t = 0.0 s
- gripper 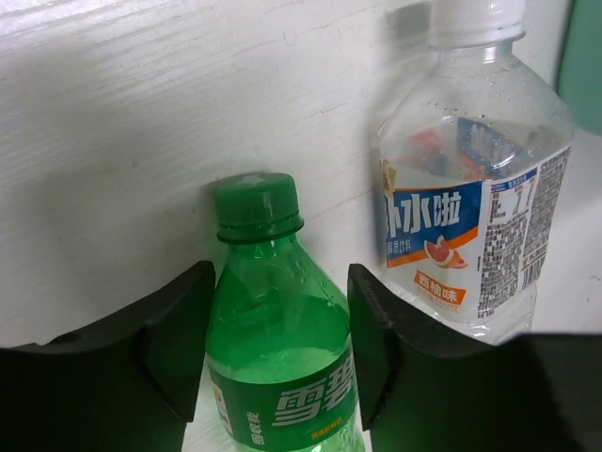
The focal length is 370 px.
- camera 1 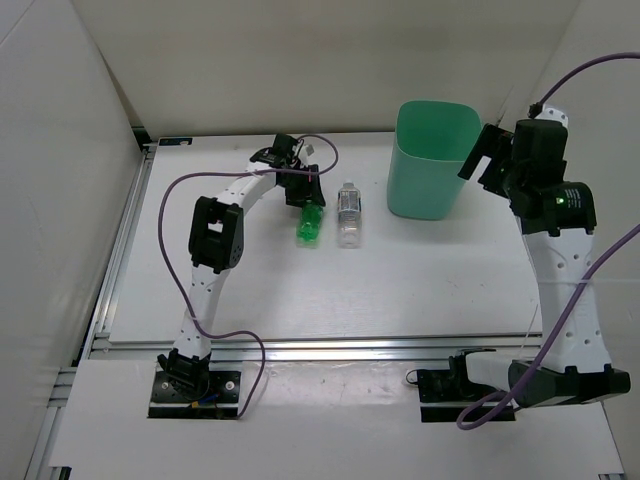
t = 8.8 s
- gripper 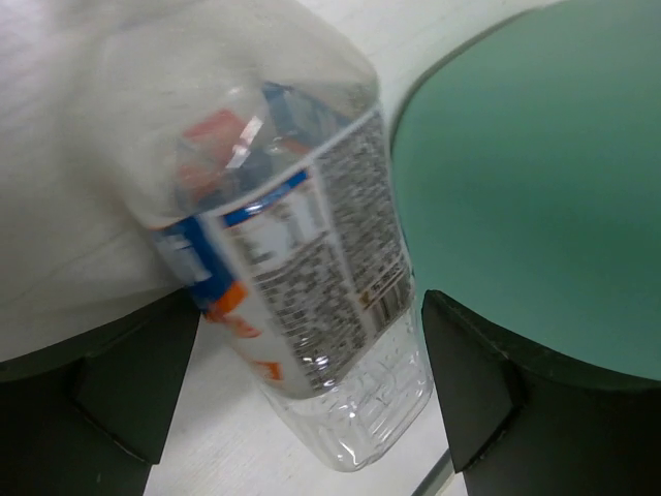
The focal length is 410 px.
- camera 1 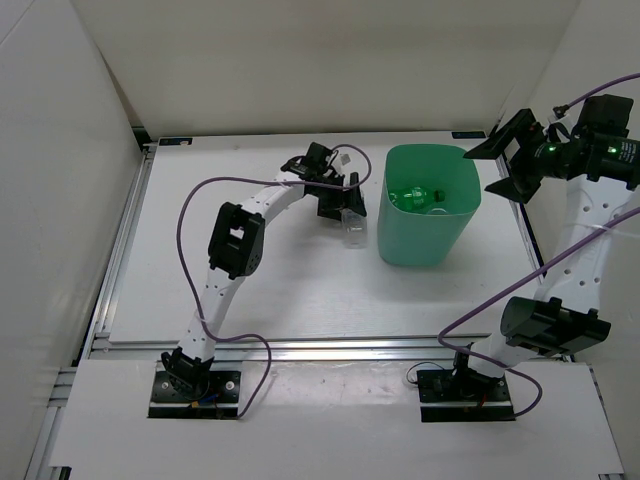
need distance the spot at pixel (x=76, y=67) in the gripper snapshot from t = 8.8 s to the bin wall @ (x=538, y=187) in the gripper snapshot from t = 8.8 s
about 144 mm
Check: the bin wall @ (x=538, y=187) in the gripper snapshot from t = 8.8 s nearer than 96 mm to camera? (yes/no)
no
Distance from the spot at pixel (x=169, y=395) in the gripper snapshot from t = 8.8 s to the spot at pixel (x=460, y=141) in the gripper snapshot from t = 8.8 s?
about 139 mm
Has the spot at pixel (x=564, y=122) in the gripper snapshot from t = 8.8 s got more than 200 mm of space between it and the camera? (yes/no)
no
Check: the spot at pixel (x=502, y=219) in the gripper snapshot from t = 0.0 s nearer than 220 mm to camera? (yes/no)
yes
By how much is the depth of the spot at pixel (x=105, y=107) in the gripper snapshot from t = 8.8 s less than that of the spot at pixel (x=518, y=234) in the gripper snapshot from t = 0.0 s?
39 mm
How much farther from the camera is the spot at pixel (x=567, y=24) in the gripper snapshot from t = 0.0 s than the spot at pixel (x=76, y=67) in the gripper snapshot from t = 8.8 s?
106 mm
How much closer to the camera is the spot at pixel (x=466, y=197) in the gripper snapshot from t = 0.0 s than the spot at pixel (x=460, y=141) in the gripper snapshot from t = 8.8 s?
26 mm
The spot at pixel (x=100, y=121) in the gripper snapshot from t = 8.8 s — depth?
about 109 mm
